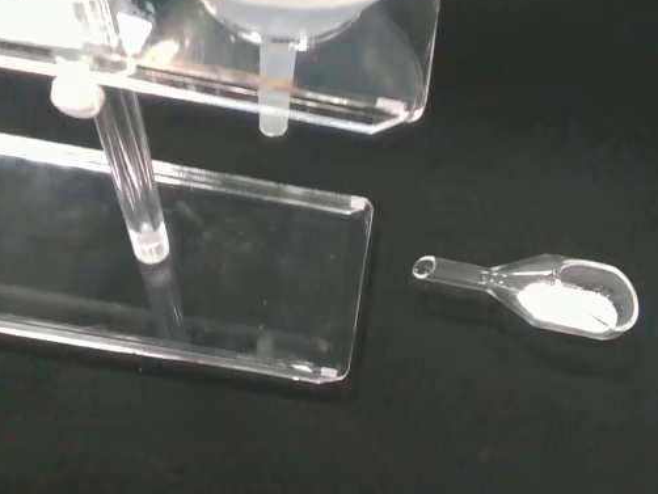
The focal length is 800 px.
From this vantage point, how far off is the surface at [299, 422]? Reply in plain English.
The range from the camera to the surface at [299, 422] is 0.348 m.
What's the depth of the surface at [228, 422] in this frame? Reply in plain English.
The range from the camera to the surface at [228, 422] is 0.345 m.
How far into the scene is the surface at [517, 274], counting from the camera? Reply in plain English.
Relative to the camera, the surface at [517, 274] sits at a depth of 0.373 m.
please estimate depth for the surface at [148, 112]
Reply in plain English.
The estimated depth of the surface at [148, 112] from the camera is 0.416 m.
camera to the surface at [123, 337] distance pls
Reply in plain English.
The distance between the camera and the surface at [123, 337] comes out to 0.358 m.
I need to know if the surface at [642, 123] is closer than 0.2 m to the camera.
No
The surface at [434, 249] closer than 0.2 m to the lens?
No
